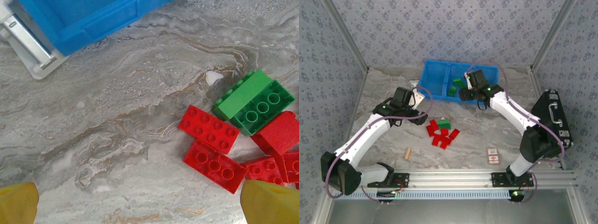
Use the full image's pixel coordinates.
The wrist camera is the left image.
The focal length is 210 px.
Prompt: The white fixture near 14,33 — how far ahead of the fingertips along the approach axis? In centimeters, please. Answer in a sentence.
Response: In the pointing direction, the distance still to close between the jaws and the white fixture near 14,33 is 19.6 centimeters.

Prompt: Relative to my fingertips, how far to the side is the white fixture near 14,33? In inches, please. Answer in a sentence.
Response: The left/right gap between the gripper fingers and the white fixture near 14,33 measures 5.9 inches left.

